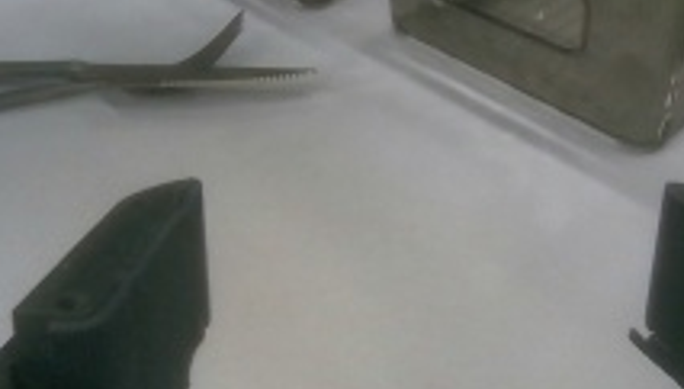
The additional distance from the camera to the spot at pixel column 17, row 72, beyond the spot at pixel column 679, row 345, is 10.6 inches.
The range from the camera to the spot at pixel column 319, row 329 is 9.1 inches.
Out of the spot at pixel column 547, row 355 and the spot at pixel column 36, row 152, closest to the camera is the spot at pixel column 547, row 355.
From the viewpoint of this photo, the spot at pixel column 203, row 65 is 13.6 inches away.
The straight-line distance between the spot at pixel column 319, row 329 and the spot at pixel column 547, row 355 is 2.8 inches.
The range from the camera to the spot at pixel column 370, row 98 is 12.4 inches.
